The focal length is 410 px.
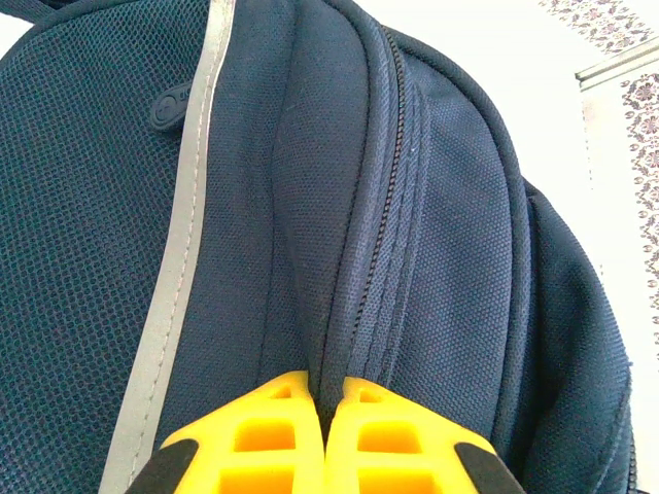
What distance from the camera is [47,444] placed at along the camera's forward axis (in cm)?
11.0

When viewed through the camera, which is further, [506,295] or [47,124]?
[47,124]

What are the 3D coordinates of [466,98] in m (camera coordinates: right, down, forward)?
(0.040, -0.042, 0.111)

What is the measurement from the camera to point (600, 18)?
0.61 m

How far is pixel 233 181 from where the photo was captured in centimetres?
11.2

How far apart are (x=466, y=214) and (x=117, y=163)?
0.358ft

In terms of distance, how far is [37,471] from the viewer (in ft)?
0.36

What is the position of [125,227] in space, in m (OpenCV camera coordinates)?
(-0.061, -0.007, 0.125)

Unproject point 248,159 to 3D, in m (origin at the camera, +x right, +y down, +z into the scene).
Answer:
(-0.020, -0.025, 0.111)

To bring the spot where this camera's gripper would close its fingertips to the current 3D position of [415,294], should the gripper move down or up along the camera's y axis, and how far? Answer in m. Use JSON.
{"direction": "up", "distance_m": 0.024}

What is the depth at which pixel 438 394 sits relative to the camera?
92 mm

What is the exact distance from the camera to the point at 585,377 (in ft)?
0.32

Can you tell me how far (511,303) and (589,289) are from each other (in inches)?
0.82

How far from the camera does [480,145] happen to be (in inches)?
4.24

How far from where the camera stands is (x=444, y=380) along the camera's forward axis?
0.304 ft

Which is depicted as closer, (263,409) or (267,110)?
(263,409)

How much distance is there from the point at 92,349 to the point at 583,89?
916 mm

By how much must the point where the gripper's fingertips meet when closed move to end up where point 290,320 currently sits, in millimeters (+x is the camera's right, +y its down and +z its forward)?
(-9, -17, 6)

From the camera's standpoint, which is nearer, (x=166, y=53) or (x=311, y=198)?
(x=311, y=198)

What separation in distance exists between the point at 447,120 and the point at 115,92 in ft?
0.36

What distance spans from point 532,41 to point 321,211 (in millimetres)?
713

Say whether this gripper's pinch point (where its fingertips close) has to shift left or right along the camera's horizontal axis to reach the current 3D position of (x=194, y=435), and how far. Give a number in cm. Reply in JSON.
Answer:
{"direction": "left", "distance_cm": 2.2}

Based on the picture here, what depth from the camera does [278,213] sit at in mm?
99

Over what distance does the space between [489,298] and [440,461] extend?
0.163 feet

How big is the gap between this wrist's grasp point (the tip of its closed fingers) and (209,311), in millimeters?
39
